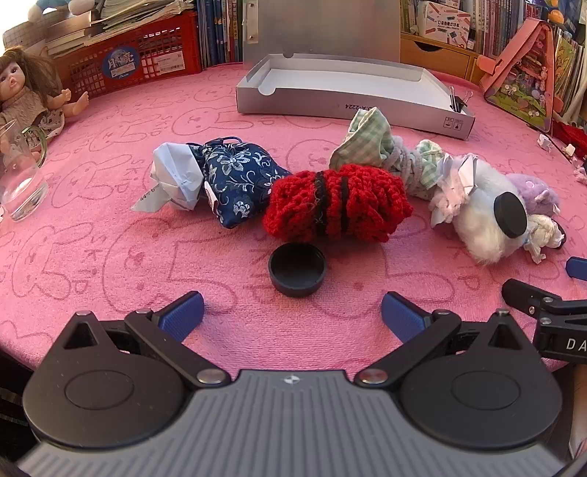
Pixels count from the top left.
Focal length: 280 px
Q: Assuming the lens faces south, is the green checked pouch at (367, 141) east or west of the blue floral pouch at (239, 176)?
A: west
Q: If I stand where the camera is, which way do I move my hand to go from the blue floral pouch at (239, 176) to the green checked pouch at (367, 141), left or right?
A: right
Q: If you cropped rows off the top of the photo one at a time, which of the green checked pouch at (367, 141) or the black cap at (297, 270) would disappear first?
A: the green checked pouch
